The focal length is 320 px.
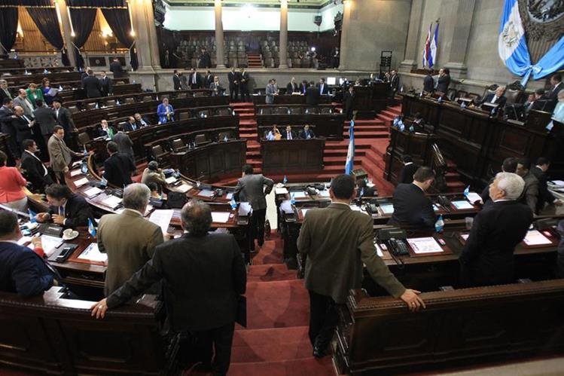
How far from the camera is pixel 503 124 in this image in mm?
6348

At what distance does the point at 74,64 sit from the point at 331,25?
13.0 m

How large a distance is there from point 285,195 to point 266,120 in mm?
5554

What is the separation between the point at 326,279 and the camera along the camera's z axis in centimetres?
240

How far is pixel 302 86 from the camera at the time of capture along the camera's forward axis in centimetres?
1315

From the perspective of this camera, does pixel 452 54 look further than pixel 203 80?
No

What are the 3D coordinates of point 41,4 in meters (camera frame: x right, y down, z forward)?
(-10.29, -7.81, 13.80)

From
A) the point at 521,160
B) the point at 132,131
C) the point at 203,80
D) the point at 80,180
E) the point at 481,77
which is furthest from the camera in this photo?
the point at 203,80

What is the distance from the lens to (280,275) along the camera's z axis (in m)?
4.45

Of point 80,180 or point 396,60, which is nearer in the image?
point 80,180

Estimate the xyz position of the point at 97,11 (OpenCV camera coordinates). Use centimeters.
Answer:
(-855, -817, 1498)

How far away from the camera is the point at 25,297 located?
202 centimetres

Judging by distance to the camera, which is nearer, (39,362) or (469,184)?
(39,362)

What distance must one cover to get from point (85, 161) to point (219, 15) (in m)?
10.1

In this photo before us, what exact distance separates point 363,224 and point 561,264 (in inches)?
75.8

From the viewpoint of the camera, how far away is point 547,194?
4.49m

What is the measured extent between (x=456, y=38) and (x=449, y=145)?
5.20 metres

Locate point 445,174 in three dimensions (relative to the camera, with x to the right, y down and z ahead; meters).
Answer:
(3.83, -0.32, 7.59)

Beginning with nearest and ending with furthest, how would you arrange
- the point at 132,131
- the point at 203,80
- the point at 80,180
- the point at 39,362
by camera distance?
the point at 39,362
the point at 80,180
the point at 132,131
the point at 203,80

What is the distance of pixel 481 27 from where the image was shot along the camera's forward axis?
10.1m

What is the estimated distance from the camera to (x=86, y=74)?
10383 millimetres

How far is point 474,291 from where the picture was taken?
84.9 inches

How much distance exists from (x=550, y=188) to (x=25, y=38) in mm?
21043
